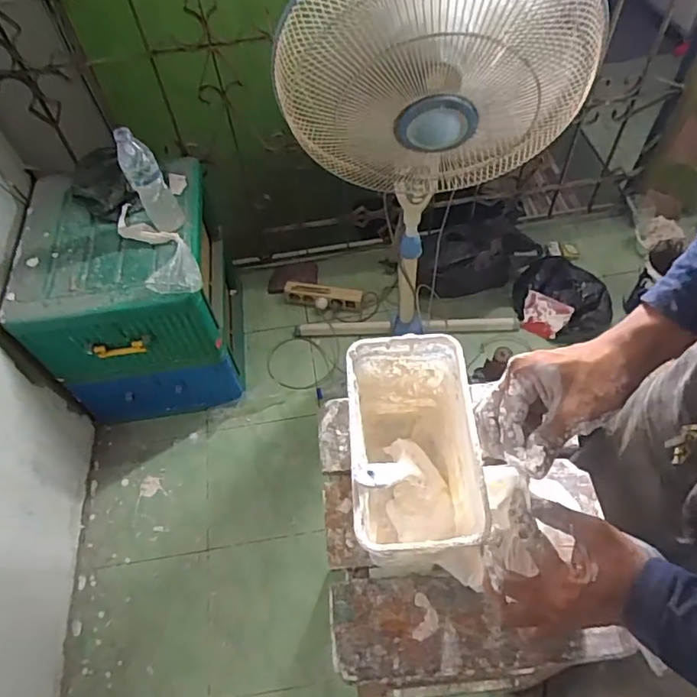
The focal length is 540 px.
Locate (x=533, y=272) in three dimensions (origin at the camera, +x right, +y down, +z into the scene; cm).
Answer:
(53.3, -21.9, 156.1)

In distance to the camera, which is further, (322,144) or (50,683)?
(50,683)

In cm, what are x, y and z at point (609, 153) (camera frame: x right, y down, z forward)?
(79.0, -59.1, 163.8)

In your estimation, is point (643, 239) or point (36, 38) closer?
point (36, 38)

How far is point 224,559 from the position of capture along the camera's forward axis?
1224mm

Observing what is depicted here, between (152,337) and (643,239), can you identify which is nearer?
(152,337)

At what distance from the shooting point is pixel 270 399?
143.4 centimetres

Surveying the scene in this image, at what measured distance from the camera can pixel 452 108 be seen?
713 mm

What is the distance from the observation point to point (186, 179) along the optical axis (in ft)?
4.028

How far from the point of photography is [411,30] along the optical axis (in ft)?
2.078

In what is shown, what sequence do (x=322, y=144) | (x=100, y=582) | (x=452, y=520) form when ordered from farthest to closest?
(x=100, y=582)
(x=322, y=144)
(x=452, y=520)

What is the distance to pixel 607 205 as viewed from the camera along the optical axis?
177.1 cm

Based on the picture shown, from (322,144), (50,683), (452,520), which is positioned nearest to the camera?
(452,520)

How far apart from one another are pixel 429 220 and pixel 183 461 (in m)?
1.026

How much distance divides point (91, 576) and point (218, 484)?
1.095ft

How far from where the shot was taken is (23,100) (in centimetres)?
111.6

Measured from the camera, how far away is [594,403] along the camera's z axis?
0.396 meters

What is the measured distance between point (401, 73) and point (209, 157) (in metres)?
0.779

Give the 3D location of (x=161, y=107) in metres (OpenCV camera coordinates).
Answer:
(-0.413, -0.533, 1.195)

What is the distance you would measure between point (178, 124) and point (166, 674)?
46.65 inches

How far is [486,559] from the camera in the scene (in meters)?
0.445

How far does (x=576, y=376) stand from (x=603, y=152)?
58.88 inches

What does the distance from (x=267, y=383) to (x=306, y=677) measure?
68.2cm
